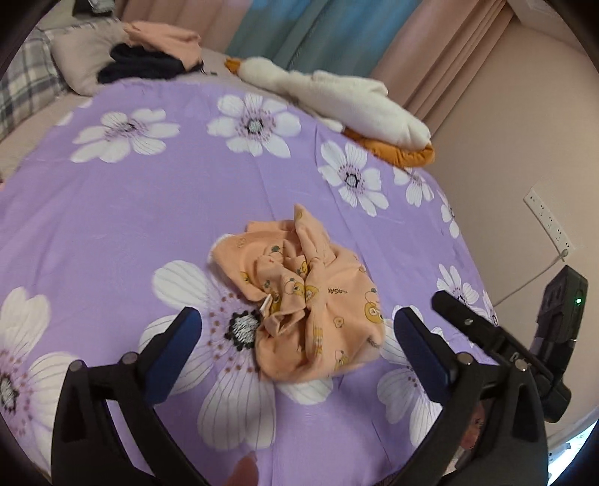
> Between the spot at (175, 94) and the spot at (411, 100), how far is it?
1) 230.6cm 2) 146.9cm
2
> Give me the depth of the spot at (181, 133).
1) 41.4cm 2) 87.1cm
1
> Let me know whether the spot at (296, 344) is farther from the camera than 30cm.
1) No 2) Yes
1
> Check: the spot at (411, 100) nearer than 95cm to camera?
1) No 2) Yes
1
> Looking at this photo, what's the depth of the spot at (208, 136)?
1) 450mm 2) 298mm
1
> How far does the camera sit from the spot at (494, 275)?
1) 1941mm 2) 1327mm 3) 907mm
3
